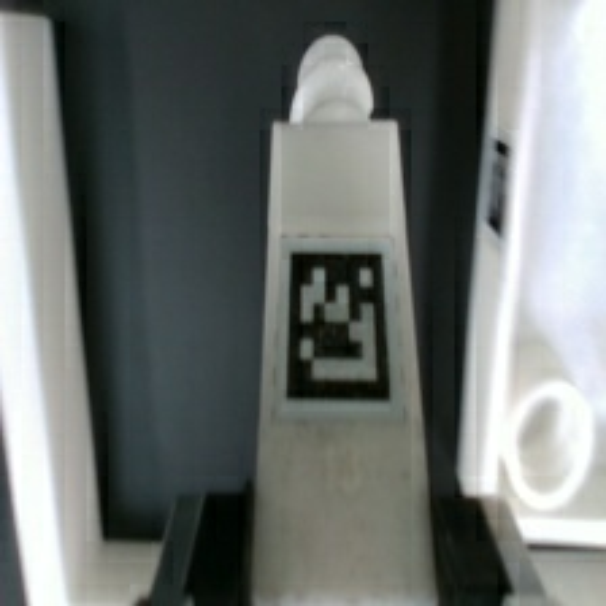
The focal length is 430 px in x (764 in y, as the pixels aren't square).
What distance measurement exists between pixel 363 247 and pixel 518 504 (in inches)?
5.17

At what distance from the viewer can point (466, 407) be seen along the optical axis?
19.9 cm

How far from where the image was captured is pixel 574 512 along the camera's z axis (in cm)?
17.9

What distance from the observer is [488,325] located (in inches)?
6.87

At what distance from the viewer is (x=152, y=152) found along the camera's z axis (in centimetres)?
19.3

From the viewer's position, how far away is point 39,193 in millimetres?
183

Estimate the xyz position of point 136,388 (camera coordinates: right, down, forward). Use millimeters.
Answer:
(-85, 25, 214)

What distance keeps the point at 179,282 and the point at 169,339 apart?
18 millimetres

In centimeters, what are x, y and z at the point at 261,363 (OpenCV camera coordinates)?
(-2.2, 1.8, 20.7)

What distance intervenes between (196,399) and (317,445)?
0.148 meters

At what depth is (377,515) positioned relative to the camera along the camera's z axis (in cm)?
7.4

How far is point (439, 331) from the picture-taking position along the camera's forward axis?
197mm

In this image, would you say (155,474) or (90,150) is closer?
(90,150)

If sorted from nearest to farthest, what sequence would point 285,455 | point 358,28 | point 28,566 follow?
point 285,455 < point 358,28 < point 28,566

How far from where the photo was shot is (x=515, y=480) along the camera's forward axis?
0.175 m

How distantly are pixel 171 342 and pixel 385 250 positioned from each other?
14.8cm

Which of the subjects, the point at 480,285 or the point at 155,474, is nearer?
the point at 480,285

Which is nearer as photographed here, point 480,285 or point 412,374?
point 412,374

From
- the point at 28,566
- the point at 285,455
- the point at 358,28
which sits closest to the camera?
the point at 285,455

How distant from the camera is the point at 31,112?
17.8cm

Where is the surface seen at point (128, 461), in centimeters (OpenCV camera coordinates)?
(-9.2, 4.7, 22.1)

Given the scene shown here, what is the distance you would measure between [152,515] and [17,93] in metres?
0.128

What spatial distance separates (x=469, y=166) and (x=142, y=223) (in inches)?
5.81
